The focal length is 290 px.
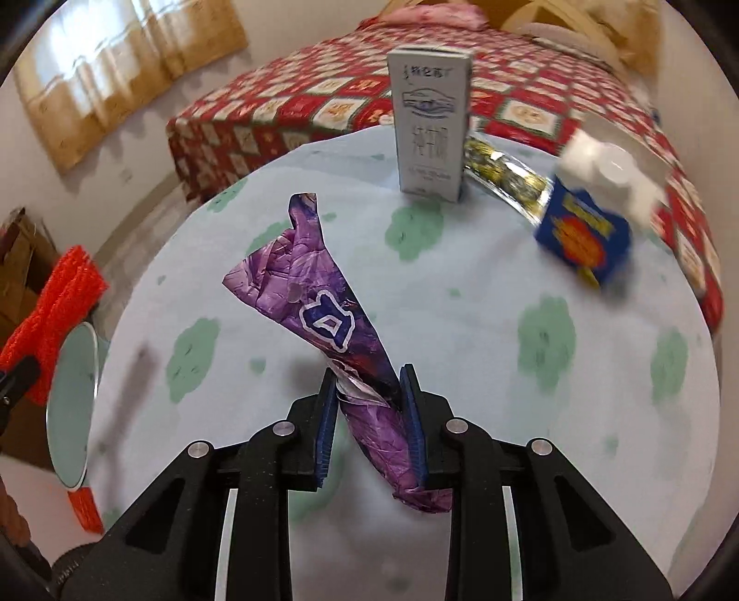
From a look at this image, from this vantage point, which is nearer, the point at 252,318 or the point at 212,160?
the point at 252,318

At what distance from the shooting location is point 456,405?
0.149 meters

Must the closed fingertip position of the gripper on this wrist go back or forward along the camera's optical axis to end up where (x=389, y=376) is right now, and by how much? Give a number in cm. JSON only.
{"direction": "back", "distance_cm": 1.9}

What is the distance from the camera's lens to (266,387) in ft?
0.559

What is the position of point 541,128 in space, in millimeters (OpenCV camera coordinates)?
(243, -242, 285)

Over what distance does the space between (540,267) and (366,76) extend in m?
0.536

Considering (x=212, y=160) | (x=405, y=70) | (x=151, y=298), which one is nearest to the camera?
(x=405, y=70)

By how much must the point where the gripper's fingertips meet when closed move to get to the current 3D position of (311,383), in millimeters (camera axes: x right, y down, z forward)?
(-35, 13, 39)

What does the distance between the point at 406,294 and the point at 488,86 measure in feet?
1.564

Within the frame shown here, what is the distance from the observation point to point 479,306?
0.585ft

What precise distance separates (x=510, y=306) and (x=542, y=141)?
265 millimetres

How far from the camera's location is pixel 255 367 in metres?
0.178

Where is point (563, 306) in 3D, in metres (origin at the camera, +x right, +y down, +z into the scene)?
(0.140, 0.002, 0.168)

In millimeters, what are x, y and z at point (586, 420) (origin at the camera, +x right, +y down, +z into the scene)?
(136, 72, 125)

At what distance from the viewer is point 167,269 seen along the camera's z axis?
0.235 meters

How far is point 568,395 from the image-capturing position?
137 millimetres

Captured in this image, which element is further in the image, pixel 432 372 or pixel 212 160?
pixel 212 160

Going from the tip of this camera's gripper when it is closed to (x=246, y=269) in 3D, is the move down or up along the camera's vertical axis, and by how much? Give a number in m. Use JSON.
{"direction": "up", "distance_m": 0.050}

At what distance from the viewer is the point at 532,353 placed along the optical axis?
15.6 centimetres

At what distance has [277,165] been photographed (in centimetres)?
28.7

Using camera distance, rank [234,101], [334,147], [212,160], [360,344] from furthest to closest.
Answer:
[212,160] → [234,101] → [334,147] → [360,344]

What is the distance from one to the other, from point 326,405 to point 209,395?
0.418 feet

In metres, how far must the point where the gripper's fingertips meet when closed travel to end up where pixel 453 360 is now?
0.062

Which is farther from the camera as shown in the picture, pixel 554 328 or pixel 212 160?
pixel 212 160

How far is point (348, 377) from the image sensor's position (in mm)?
107

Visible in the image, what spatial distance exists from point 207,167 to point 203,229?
839mm

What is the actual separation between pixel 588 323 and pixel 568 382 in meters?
0.049
